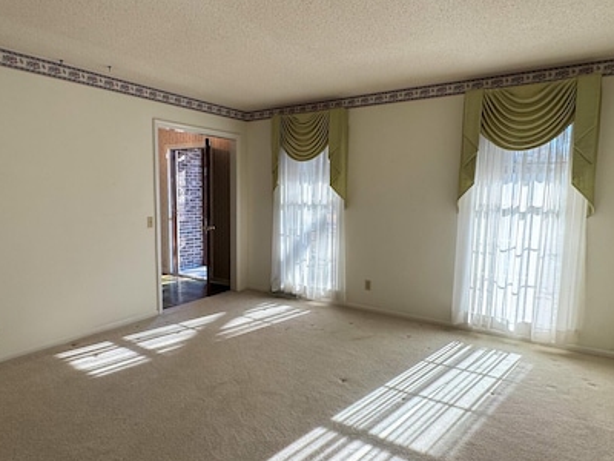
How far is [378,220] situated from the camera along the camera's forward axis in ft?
14.5

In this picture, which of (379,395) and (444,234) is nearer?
(379,395)

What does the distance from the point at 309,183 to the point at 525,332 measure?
2.68 m

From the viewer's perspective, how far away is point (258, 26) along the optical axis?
8.31 ft

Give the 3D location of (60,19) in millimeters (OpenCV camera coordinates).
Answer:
(-1503, -1278, 2382)

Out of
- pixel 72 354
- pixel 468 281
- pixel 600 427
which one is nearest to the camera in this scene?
pixel 600 427

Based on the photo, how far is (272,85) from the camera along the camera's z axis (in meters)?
3.96

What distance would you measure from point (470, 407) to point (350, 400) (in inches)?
29.3

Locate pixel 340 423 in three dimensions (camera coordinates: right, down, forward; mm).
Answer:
(184, 1131, 2346)

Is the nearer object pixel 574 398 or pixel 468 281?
pixel 574 398

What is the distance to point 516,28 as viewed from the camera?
2653 millimetres

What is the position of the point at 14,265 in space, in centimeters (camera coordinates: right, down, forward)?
(-231, 28, 304)

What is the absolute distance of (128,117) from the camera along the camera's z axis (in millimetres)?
3823

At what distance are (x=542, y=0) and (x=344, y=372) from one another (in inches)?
103

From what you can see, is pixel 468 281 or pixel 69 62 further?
pixel 468 281

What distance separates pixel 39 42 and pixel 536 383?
4.26 metres

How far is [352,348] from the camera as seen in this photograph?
346 cm

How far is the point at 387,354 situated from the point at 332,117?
2577 millimetres

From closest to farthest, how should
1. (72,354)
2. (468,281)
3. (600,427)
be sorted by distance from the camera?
1. (600,427)
2. (72,354)
3. (468,281)

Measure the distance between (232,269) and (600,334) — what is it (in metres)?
4.01

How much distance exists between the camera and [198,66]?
10.9 ft

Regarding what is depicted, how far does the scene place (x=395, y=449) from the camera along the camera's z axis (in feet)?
6.97

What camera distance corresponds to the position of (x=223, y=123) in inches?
196
